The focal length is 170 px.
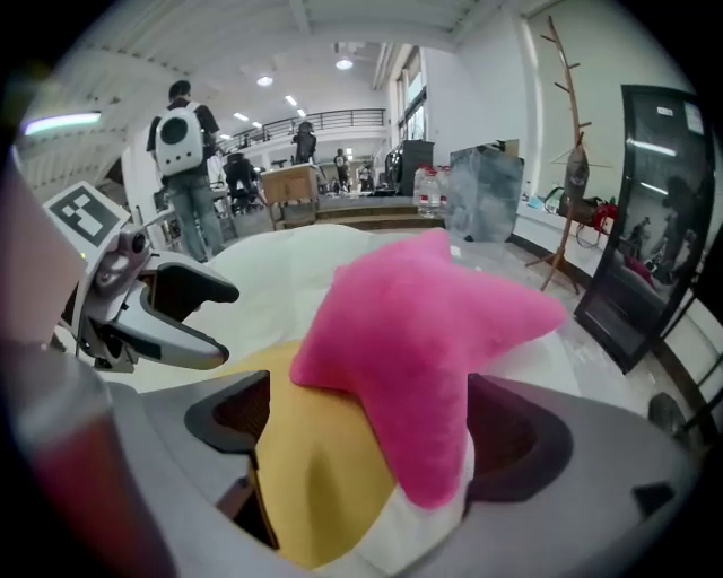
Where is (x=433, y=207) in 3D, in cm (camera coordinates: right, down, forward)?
(83.7, -100.3, 189.6)

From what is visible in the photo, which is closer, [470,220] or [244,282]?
[244,282]

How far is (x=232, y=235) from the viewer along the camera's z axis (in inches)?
91.98

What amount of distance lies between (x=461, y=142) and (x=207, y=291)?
127.47 inches

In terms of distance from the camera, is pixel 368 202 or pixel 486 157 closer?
pixel 486 157

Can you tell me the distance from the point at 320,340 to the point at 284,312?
20.9 cm

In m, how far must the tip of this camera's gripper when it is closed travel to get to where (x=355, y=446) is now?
0.14

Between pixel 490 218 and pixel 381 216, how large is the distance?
1237 mm

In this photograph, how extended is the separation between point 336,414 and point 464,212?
5.968ft

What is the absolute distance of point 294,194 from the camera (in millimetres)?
1871

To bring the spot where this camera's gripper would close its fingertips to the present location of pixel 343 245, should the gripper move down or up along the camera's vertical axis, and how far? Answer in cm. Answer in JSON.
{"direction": "up", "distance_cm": 17.7}

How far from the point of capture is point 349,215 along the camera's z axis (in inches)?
83.21

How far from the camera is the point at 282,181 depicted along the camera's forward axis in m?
1.77

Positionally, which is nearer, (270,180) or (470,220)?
(470,220)

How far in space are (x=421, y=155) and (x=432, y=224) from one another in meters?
1.41

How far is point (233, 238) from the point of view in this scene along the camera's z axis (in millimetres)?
2354

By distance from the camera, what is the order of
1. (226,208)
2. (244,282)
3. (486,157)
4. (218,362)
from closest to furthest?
(218,362) < (244,282) < (486,157) < (226,208)

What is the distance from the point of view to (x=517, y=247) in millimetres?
1339

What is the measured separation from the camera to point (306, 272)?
422 mm

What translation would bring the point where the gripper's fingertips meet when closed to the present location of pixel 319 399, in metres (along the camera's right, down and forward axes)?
(-0.059, 0.106, 0.113)

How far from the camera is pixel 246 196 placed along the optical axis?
2875 millimetres

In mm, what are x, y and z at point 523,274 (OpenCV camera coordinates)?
(1054, -96, 896)

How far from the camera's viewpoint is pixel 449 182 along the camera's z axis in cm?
159.2

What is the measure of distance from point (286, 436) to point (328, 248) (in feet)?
1.39

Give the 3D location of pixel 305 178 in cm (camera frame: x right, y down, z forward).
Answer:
(-70.3, -132.1, 178.7)

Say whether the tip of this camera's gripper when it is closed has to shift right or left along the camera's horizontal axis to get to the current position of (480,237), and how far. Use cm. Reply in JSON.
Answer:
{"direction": "right", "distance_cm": 111.2}

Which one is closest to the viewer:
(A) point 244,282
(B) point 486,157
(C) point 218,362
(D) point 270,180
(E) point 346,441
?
(C) point 218,362
